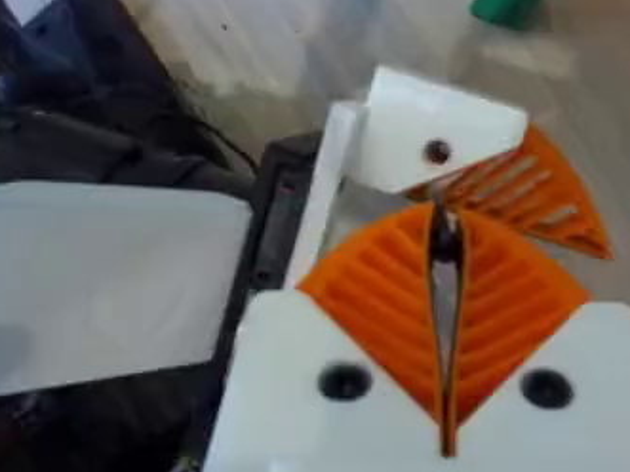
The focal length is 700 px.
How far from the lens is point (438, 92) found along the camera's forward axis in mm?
223

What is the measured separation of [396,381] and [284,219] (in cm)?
12.0

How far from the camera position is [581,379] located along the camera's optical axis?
11.1 cm

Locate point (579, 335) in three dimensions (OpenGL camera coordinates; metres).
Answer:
(0.047, -0.018, -0.120)

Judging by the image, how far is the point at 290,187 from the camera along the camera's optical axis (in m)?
0.231

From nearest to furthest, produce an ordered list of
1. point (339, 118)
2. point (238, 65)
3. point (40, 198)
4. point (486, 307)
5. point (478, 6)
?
point (486, 307), point (40, 198), point (339, 118), point (478, 6), point (238, 65)

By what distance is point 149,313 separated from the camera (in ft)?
0.719

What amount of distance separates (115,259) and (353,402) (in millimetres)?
111

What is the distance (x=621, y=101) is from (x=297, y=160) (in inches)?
8.77

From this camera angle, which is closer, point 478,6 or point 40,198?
point 40,198

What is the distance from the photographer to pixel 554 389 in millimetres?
115

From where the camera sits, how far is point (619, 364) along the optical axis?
11.3cm

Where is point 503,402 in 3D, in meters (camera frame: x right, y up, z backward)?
(0.030, -0.027, -0.109)

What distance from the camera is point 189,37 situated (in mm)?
445

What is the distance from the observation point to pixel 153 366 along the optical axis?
0.737 ft

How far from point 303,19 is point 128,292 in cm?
25.3

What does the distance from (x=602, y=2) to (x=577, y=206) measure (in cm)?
17.9

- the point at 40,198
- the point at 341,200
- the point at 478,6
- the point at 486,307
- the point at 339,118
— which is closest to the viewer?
the point at 486,307

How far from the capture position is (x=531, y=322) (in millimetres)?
128

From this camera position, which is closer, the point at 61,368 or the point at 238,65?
the point at 61,368

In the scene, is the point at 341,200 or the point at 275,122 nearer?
the point at 341,200

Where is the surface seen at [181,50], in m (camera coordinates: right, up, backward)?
(-0.082, 0.117, -0.450)

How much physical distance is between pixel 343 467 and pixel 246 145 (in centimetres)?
37.0
